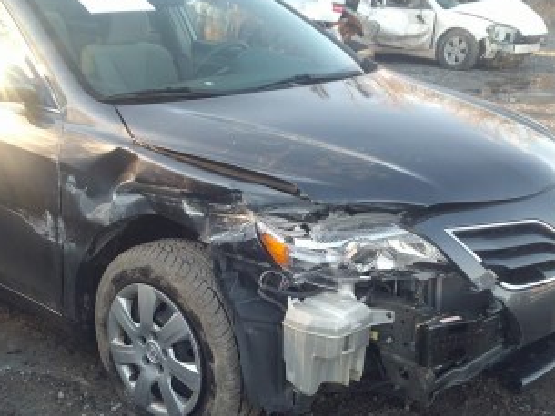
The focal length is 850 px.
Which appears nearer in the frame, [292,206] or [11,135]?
[292,206]

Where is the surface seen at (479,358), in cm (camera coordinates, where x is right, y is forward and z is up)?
(69, 288, -51)

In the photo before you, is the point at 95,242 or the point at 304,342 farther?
the point at 95,242

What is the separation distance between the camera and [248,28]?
4.27 metres

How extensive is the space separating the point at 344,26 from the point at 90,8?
6.45 metres

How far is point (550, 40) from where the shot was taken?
69.7 ft

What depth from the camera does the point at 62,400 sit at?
11.6ft

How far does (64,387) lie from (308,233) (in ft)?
4.90

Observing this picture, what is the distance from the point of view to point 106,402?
3510 mm

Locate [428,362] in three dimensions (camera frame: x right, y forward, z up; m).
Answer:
(0.48, 2.71, -0.50)

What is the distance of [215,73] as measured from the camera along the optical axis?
3832 millimetres

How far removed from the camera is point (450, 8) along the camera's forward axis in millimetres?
15094

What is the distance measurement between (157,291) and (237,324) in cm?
40

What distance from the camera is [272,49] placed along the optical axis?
13.7 feet

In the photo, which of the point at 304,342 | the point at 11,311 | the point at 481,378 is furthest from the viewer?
the point at 11,311

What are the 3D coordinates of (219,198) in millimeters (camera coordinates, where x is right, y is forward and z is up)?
(-200, 2926, 29)

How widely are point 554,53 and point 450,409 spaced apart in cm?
1602

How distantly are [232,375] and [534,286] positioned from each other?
111 cm

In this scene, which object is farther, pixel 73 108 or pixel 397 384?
pixel 73 108

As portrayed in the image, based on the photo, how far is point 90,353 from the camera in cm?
389

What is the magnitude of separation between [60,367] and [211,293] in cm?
122

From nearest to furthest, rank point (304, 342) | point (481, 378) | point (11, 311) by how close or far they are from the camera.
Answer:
point (304, 342) < point (481, 378) < point (11, 311)

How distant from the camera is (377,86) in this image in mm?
4009
